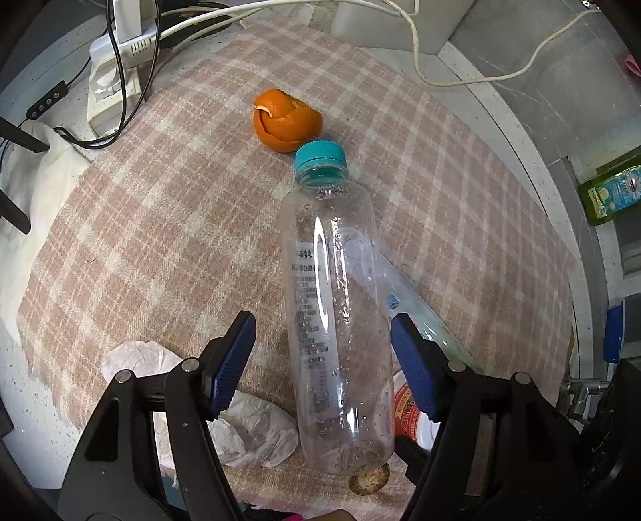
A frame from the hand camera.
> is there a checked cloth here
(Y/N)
Y
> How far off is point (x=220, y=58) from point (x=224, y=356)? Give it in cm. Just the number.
25.1
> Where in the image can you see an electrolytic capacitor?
not in the image
